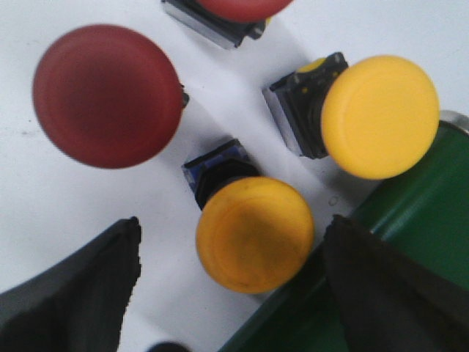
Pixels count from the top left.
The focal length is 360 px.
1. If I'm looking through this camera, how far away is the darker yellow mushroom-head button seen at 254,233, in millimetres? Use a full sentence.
The estimated depth of the darker yellow mushroom-head button seen at 254,233 from the camera is 112mm.
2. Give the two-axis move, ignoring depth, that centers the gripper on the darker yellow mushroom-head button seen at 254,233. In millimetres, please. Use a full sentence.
Getting the TCP in line with the darker yellow mushroom-head button seen at 254,233 takes 6mm to the right and 12mm up.
